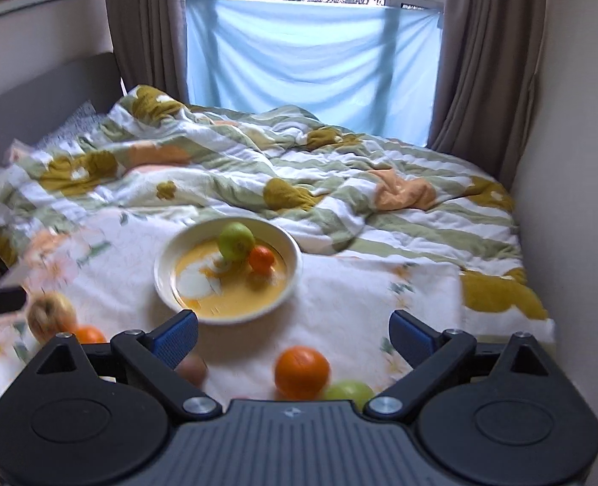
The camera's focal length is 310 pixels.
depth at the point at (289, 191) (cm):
84.3
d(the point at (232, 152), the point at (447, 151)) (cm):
94.4
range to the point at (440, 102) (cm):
119.2
